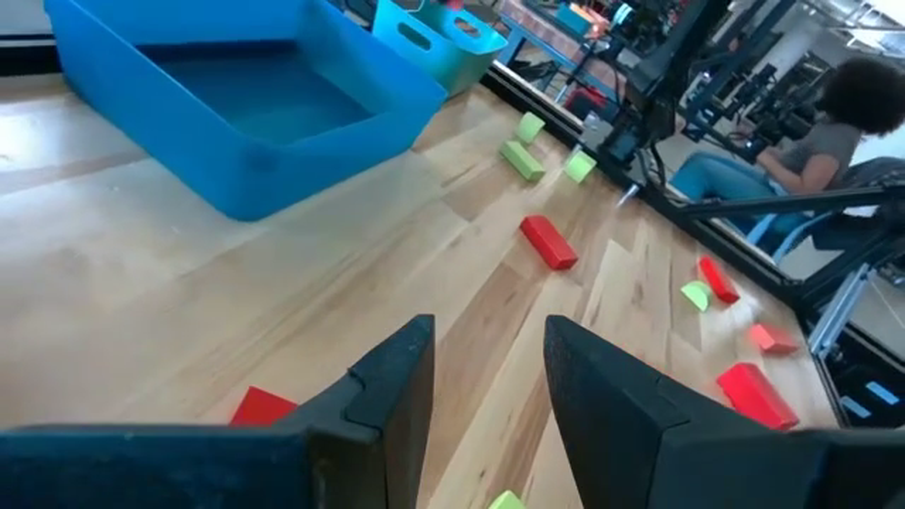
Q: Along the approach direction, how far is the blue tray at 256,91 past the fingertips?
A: 0.340 meters
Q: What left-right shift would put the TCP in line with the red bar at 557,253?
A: right: 0.087 meters
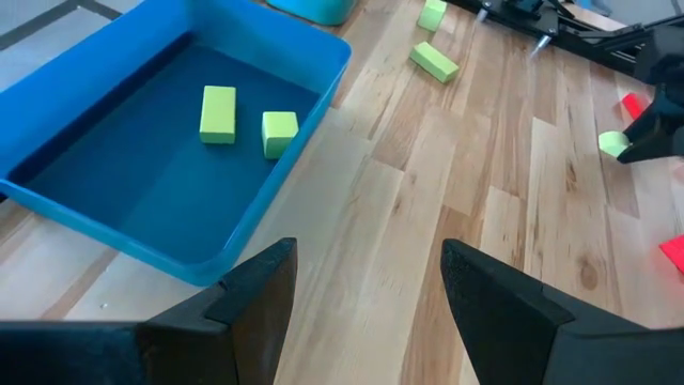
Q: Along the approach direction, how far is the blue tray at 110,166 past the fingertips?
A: 0.179 meters
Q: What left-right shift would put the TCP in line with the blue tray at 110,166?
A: left: 0.205 meters
